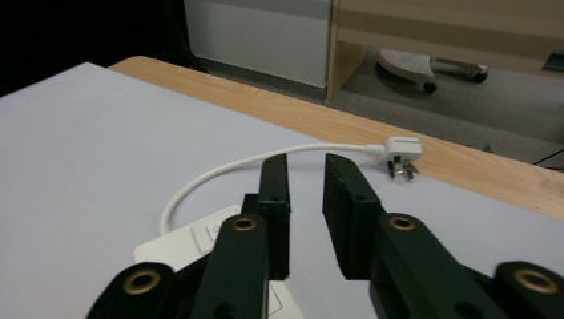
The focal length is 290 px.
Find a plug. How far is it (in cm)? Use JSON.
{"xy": [402, 153], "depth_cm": 27.4}
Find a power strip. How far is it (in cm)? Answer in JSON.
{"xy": [174, 249], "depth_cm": 20.9}
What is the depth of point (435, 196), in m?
0.268
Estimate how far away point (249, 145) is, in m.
0.331
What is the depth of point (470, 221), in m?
0.247
